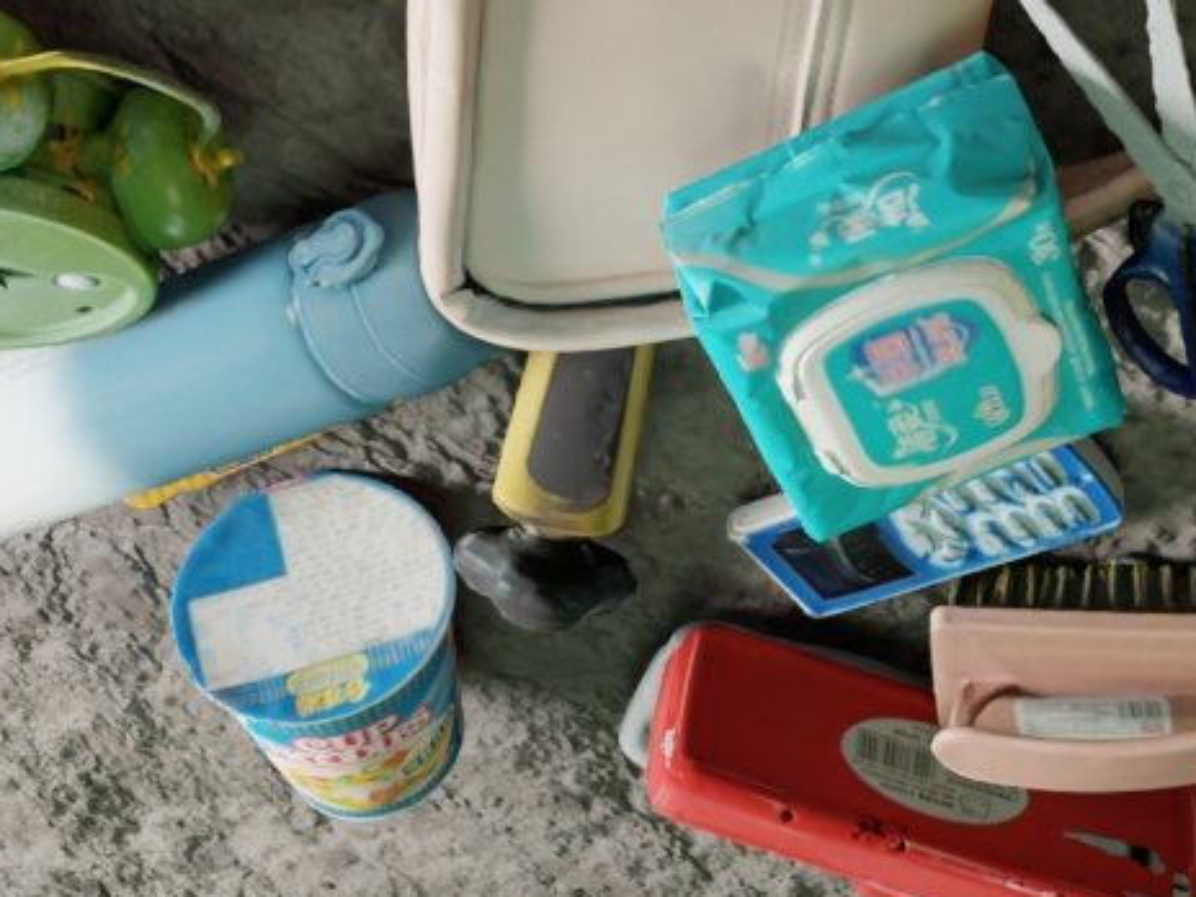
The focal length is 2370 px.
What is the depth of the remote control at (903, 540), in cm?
76.2
